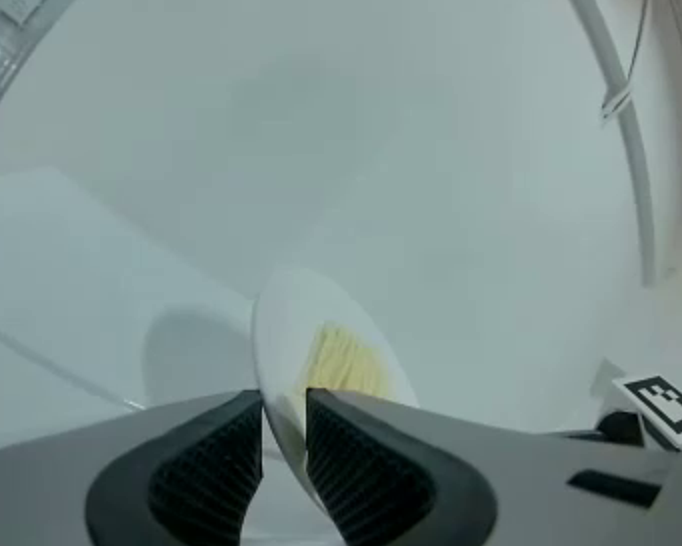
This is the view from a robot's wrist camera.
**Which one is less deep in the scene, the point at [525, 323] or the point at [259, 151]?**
The point at [259, 151].

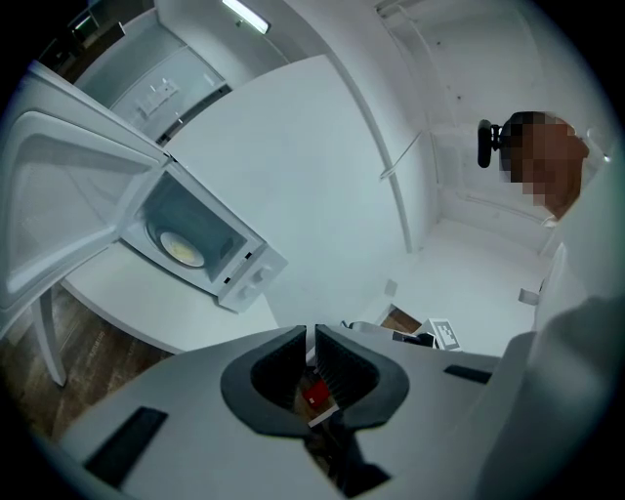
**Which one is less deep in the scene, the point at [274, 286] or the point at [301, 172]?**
The point at [301, 172].

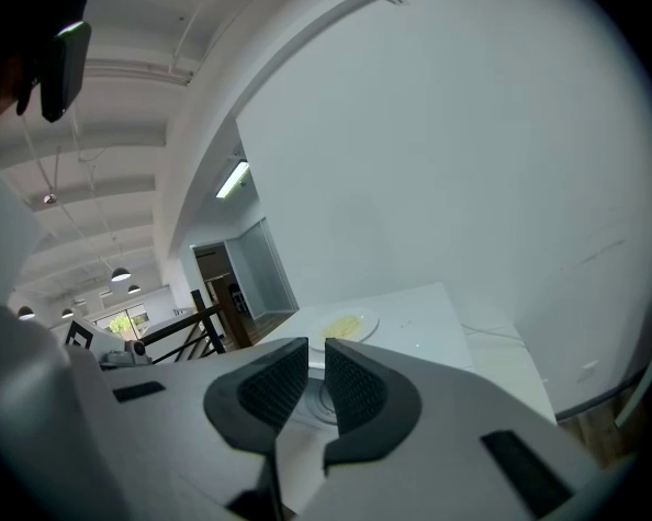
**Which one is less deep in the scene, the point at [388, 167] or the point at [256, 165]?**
The point at [388, 167].

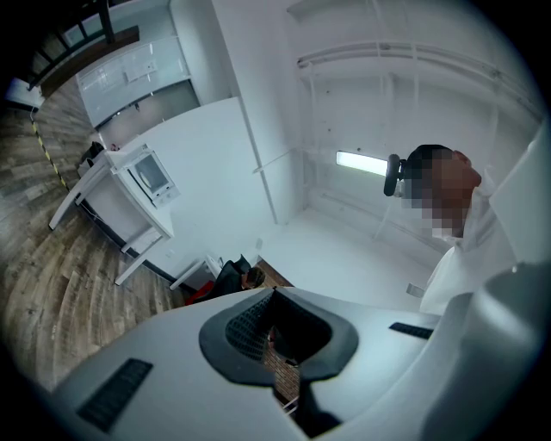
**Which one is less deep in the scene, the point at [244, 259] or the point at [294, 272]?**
The point at [244, 259].

